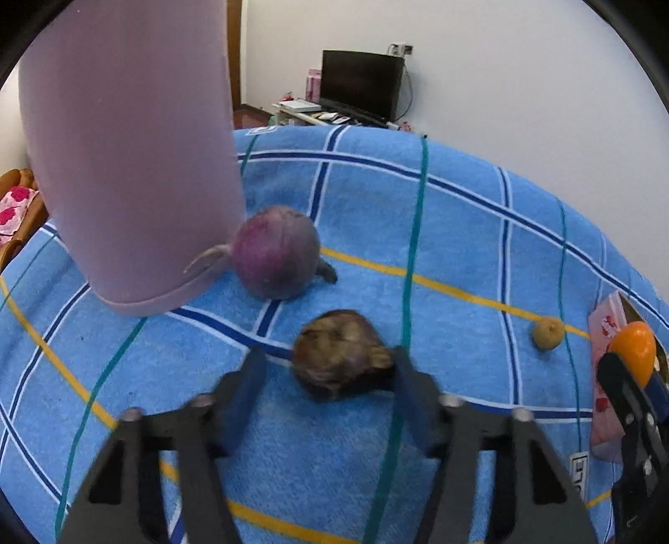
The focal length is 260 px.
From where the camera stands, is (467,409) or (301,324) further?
(301,324)

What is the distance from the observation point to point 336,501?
0.260ft

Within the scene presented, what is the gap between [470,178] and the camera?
0.175 metres

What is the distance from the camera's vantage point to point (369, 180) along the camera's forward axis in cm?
17.9

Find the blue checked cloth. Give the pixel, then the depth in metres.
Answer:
(460, 234), 0.169 metres

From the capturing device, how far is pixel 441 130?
1163mm

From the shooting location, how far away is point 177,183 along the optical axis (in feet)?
0.321

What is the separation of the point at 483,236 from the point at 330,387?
159 mm

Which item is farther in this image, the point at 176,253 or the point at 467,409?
the point at 176,253

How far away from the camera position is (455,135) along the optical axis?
3.637 feet

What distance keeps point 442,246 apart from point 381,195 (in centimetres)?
5.8

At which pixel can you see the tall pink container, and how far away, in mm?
[129, 159], 73 mm

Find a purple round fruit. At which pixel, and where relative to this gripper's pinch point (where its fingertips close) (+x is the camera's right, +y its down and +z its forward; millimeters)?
[274,250], offset (-25, -51, -12)

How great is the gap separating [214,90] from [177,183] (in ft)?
0.172

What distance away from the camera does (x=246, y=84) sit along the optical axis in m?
2.807

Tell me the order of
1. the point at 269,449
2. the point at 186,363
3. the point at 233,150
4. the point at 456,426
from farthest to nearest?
the point at 233,150, the point at 186,363, the point at 269,449, the point at 456,426

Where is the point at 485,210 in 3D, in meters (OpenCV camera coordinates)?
(0.127, -0.061, 0.171)

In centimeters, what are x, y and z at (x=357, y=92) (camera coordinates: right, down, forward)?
(20.2, -129.3, 133.8)

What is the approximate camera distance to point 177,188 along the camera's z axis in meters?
0.099

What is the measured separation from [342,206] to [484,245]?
0.374 ft
